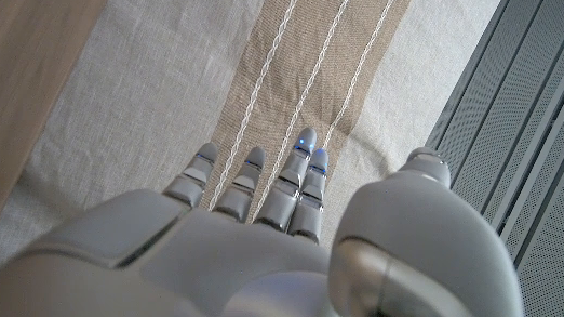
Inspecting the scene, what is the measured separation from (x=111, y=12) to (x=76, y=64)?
0.10m

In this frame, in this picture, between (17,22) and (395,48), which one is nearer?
(17,22)

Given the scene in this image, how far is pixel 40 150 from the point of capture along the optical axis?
0.45 m

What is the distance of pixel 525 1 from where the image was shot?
1.32 metres

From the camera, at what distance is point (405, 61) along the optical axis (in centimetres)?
65.4

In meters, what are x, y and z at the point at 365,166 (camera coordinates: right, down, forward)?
(0.246, 0.021, 0.678)

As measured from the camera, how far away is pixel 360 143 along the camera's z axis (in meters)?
0.65

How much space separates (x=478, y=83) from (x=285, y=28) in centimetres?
142.6

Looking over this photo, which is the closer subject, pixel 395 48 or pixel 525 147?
pixel 395 48

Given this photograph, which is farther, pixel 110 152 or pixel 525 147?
pixel 525 147

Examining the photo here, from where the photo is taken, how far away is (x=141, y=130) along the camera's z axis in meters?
0.49

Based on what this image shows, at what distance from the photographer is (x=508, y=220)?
0.98m

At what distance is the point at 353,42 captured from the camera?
598mm

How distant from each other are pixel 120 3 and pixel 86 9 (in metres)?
0.06

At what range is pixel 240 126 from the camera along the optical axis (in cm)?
55.4

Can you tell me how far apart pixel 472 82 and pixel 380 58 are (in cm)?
118.7

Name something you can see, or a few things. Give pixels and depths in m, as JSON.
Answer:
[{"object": "striped curtain", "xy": [306, 62], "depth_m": 0.568}]

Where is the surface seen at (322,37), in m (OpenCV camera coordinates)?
(0.099, -0.263, 0.571)
